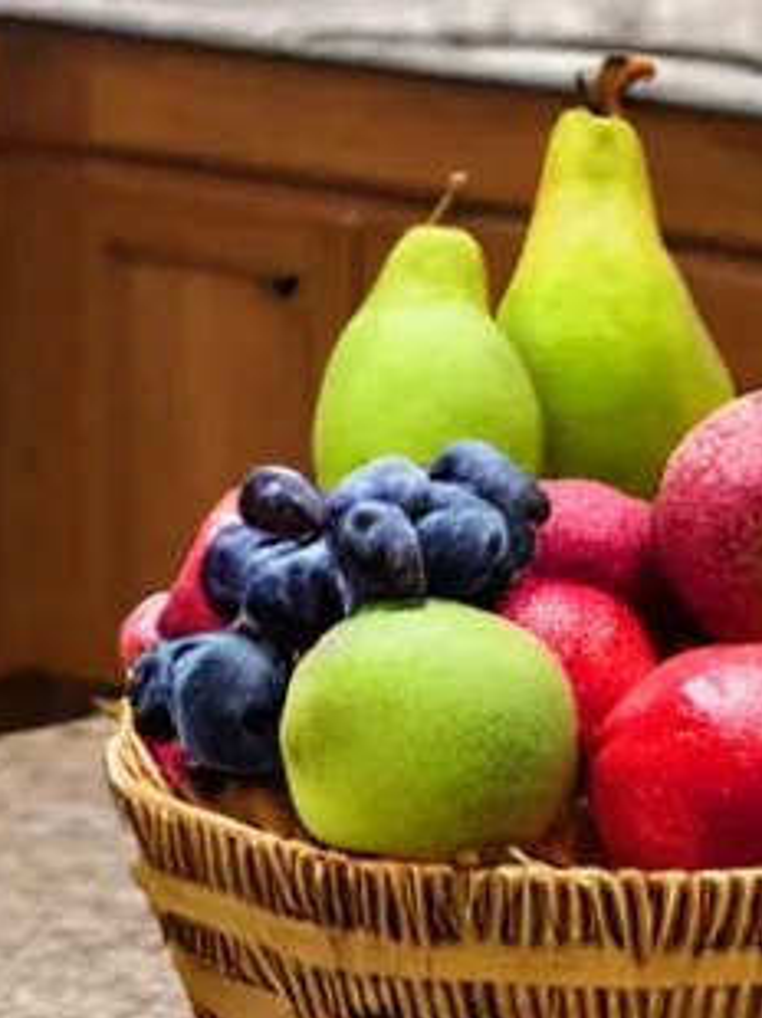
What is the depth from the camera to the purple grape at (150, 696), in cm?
163.2
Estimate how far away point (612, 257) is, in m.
1.682
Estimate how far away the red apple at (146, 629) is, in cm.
171.6
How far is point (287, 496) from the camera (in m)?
1.594
